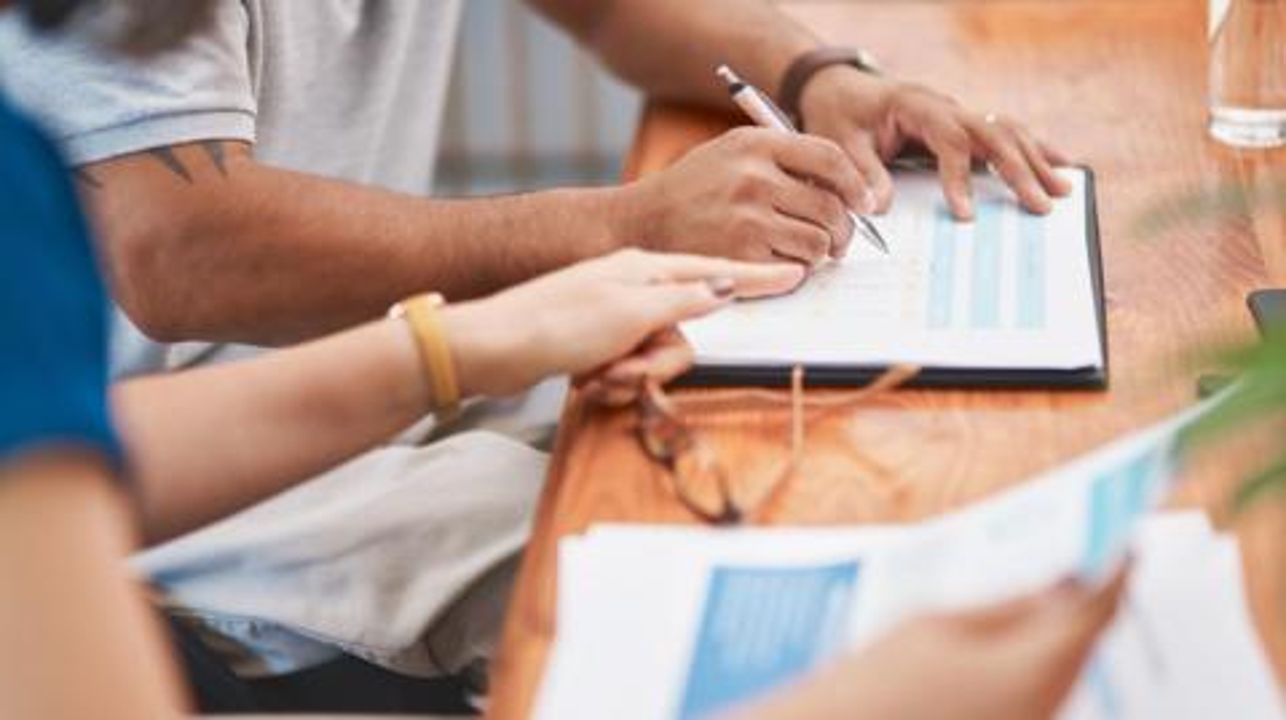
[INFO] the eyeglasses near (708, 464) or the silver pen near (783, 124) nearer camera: the eyeglasses
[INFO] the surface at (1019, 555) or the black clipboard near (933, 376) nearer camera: the surface at (1019, 555)
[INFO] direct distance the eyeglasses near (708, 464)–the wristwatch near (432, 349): 15 centimetres
